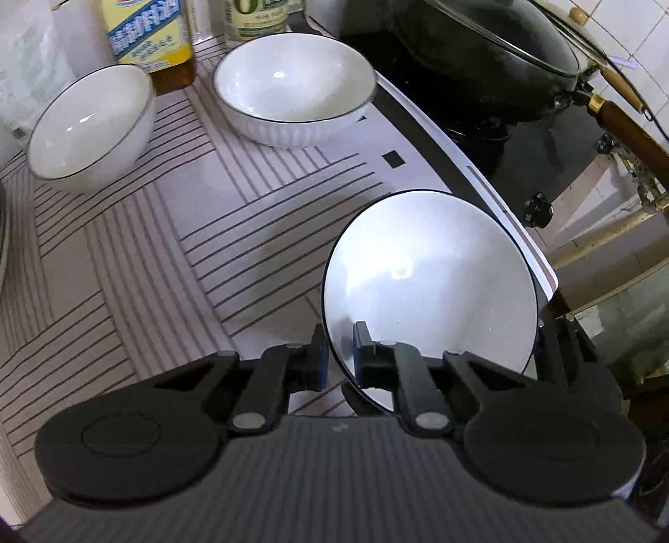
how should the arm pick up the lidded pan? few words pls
By its handle, keeping it level
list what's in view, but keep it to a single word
Kitchenware
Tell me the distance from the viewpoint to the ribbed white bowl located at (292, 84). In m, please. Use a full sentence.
From the viewpoint of this photo, the ribbed white bowl located at (292, 84) is 0.242 metres away.
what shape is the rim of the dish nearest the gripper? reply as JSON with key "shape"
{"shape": "round"}
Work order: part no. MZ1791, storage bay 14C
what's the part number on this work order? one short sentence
The part number is MZ1791.
